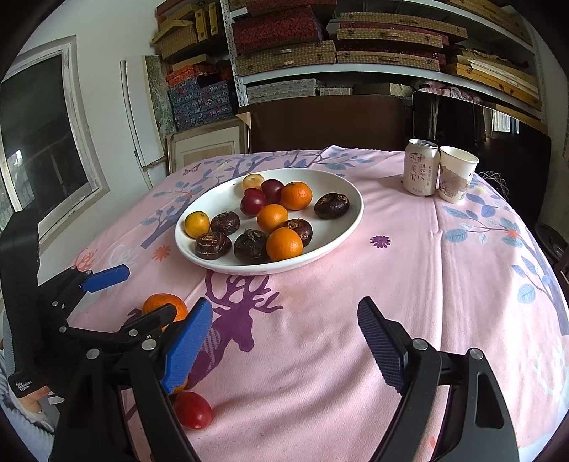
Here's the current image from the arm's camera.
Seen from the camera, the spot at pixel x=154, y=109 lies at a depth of 110.7 cm.
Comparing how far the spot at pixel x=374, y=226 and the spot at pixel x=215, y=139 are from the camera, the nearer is the spot at pixel x=374, y=226.
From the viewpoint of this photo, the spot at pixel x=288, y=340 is 17.1 cm away.
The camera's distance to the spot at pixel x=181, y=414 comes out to 10.5 cm.
